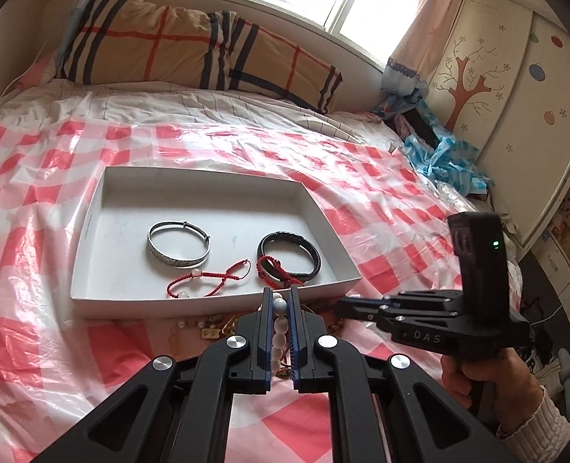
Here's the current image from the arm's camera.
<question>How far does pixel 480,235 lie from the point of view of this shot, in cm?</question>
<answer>approximately 12.3 centimetres</answer>
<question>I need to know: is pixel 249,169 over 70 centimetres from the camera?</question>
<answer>no</answer>
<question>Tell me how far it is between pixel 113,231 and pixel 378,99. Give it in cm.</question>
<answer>approximately 161.9 centimetres</answer>
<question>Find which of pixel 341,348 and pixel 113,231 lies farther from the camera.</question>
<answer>pixel 113,231</answer>
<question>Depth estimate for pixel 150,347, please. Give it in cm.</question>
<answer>approximately 15.1 centimetres</answer>
